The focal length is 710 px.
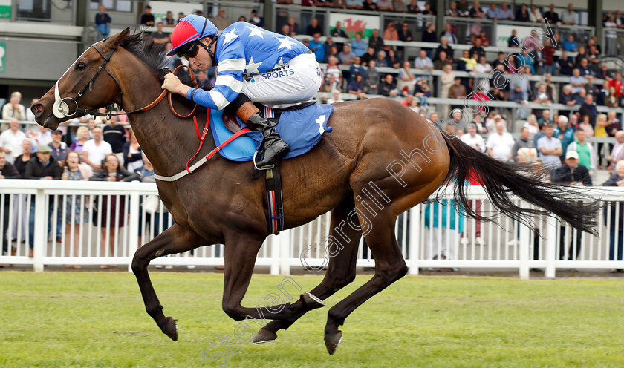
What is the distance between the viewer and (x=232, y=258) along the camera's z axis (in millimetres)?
4305

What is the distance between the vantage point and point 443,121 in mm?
11562

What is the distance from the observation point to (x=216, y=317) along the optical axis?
5.83 m

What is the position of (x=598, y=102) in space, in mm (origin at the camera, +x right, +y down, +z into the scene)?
(6740, -1915, 16766)

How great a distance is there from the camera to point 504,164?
5172 millimetres

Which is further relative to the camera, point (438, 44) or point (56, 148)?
point (438, 44)

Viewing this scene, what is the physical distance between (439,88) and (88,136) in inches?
328

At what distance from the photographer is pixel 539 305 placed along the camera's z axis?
681 centimetres

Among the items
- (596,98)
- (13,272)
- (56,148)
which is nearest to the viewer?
(13,272)

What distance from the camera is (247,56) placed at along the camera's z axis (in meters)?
4.49

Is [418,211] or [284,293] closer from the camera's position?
[284,293]

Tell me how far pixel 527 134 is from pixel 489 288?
15.6 ft

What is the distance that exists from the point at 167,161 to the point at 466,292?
4.22 m

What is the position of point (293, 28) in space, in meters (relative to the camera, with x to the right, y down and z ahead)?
(-0.43, -3.66, 16.75)

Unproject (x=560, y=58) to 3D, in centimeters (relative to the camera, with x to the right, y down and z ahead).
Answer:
(622, -313, 1783)

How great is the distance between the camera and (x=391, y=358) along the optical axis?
447 cm

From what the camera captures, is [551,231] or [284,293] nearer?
[284,293]

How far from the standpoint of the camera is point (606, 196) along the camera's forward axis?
28.4 ft

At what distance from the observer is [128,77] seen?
4.52 meters

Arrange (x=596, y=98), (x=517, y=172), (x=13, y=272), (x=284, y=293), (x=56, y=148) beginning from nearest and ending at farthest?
(x=517, y=172) < (x=284, y=293) < (x=13, y=272) < (x=56, y=148) < (x=596, y=98)

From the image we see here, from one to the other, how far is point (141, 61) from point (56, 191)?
430cm

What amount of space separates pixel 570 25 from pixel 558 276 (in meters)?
12.9

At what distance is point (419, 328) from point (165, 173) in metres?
2.36
